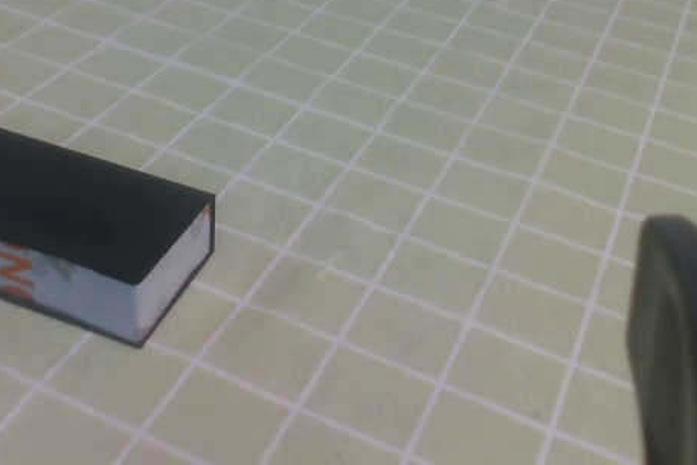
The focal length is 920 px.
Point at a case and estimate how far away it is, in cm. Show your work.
Pixel: (28, 198)
Opposite edges: (8, 299), (56, 145)
Apparent size = √((56 - 8)² + (299 - 145)²) = 161 px
Actual size ≈ 7.6 cm
Distance = focal length · actual size / apparent size = 920 · 7.6 / 161 = 43.4 cm
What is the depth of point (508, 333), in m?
0.430
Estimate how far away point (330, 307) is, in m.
0.433
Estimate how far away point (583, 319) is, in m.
0.442
